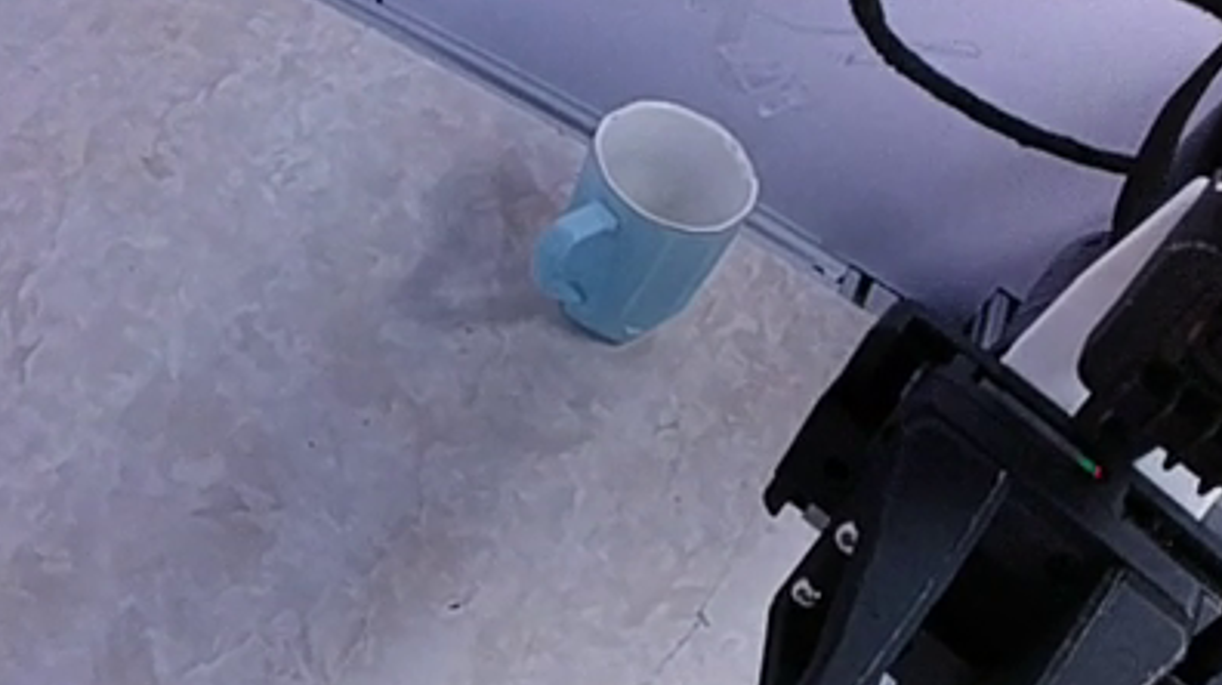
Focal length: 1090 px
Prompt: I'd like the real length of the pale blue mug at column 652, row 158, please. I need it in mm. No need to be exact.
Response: It measures roughly 124 millimetres.

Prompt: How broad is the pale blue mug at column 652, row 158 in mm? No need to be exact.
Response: Best guess: 76 millimetres.

